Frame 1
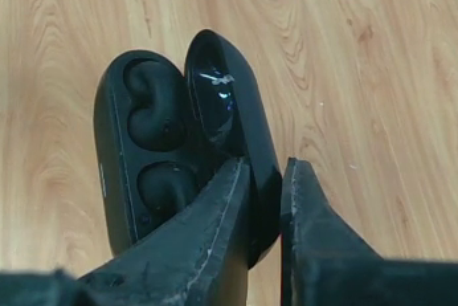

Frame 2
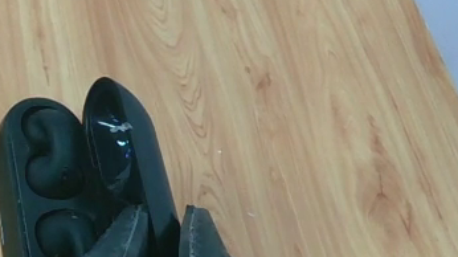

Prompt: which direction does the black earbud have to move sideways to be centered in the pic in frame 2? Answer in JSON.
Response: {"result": "right"}

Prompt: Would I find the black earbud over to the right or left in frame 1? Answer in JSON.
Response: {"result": "left"}

